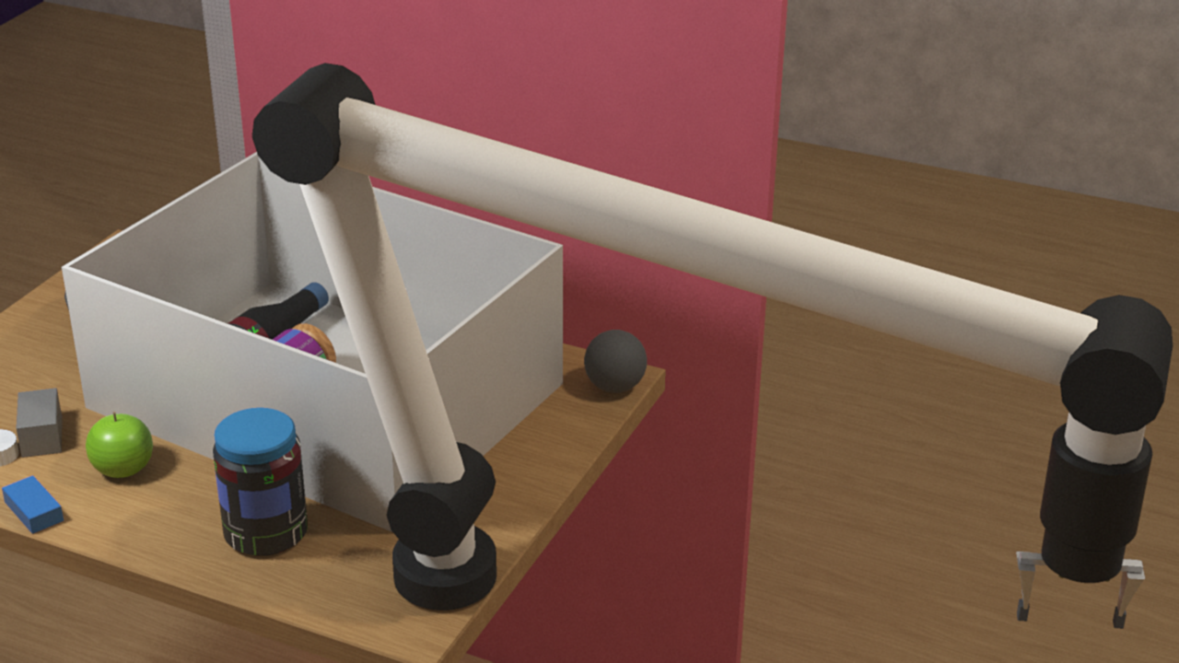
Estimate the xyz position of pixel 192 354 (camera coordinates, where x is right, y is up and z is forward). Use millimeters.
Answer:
(-385, -23, 1756)

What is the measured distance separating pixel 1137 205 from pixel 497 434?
2554 mm

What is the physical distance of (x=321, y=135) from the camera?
140.9cm

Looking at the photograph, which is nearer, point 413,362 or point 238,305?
point 413,362

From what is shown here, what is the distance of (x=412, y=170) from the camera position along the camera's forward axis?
4.627 feet

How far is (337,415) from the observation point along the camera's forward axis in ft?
5.53

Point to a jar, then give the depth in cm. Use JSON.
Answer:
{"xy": [260, 482], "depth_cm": 163.7}

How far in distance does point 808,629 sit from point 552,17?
113.8 cm

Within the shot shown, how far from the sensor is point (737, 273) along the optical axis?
4.455 feet

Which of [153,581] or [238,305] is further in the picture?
[238,305]

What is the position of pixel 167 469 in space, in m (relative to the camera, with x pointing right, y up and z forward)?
(-0.420, -0.137, 1.802)

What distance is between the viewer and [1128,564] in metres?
1.41

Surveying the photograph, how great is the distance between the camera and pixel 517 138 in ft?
7.39

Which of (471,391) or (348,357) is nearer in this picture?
(471,391)

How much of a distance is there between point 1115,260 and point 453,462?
2546mm

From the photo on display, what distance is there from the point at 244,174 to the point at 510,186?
69.6cm

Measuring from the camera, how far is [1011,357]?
51.76 inches

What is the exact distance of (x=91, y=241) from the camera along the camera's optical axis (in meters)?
3.83
